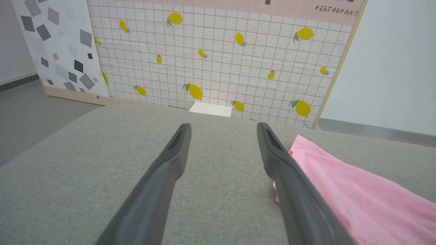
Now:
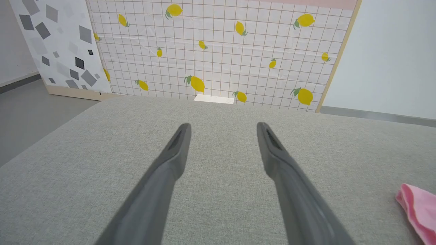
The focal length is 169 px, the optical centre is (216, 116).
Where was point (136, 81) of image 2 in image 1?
[134, 87]
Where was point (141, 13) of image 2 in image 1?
[142, 19]
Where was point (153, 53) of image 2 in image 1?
[152, 59]
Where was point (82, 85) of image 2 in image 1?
[80, 88]
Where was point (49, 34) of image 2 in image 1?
[49, 36]
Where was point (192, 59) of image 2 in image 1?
[191, 67]
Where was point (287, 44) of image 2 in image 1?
[286, 57]
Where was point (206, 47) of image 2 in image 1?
[206, 56]
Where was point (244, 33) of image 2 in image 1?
[243, 44]
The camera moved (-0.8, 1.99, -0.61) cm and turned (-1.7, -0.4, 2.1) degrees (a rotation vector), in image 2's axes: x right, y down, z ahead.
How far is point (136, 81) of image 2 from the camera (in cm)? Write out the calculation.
Same point in image 1: (134, 87)
Lens distortion: small
Corrected for the turn = (134, 87) rotated by (1.7, 0.4, -2.1) degrees = (134, 85)
Parallax in y = 85 − 81 = 4 px, too small to triangulate
Estimated depth ≈ 94.0 cm
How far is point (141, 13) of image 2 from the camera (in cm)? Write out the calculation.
Same point in image 1: (142, 19)
Lens distortion: small
Corrected for the turn = (142, 19) rotated by (1.7, 0.4, -2.1) degrees = (138, 15)
Parallax in x = 138 − 141 = -3 px, too small to triangulate
Estimated depth ≈ 74.7 cm
